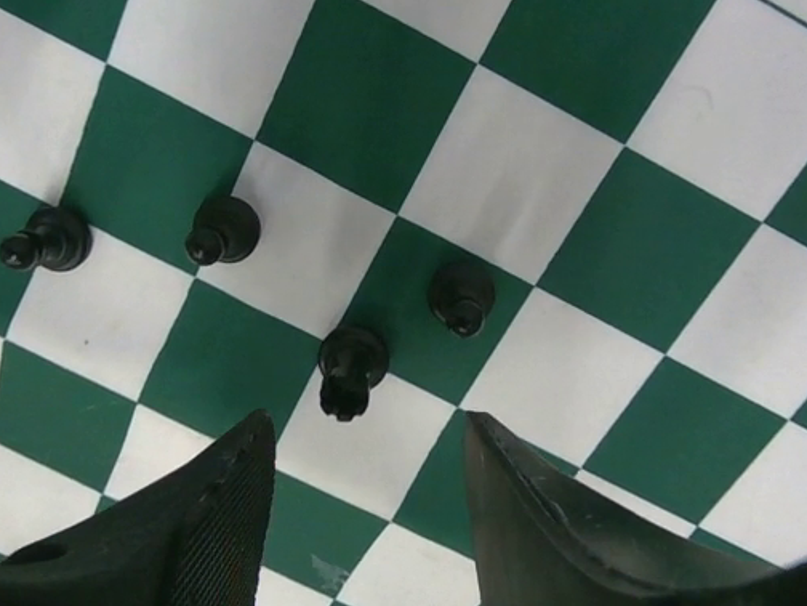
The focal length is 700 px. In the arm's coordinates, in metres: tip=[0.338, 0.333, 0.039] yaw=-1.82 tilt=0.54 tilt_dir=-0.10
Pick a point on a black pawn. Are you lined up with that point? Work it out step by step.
Black pawn: pixel (353, 366)
Where the gripper would land: (374, 400)
Error right in the picture ~ -0.005 m
Error up in the picture ~ 0.008 m
Picture right, in the arm's axes = (cos(yaw), sin(yaw)) = (cos(-1.82), sin(-1.82)) = (-0.247, -0.969)
Picture up, in the arm's axes = (-sin(yaw), cos(yaw)) = (0.969, -0.247)
Move = error right * picture right + error up * picture up = -0.005 * (-0.247, -0.969) + 0.008 * (0.969, -0.247) = (0.009, 0.003) m
Goal = tip + move = (0.338, 0.333) + (0.009, 0.003) = (0.347, 0.336) m
Distance to move = sqrt(0.009**2 + 0.003**2) = 0.009 m
Lined up (within 0.02 m)? 0.009 < 0.02, so yes
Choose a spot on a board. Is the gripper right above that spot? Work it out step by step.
Board: pixel (649, 234)
Where the gripper would land: (374, 400)
Error right in the picture ~ 0.063 m
Error up in the picture ~ 0.037 m
Picture right, in the arm's axes = (cos(yaw), sin(yaw)) = (cos(-1.82), sin(-1.82)) = (-0.247, -0.969)
Picture up, in the arm's axes = (-sin(yaw), cos(yaw)) = (0.969, -0.247)
Move = error right * picture right + error up * picture up = 0.063 * (-0.247, -0.969) + 0.037 * (0.969, -0.247) = (0.020, -0.070) m
Goal = tip + move = (0.338, 0.333) + (0.020, -0.070) = (0.358, 0.263) m
Distance to move = sqrt(0.020**2 + (-0.070)**2) = 0.073 m
Lined up (within 0.02 m)? 0.073 >= 0.02, so no
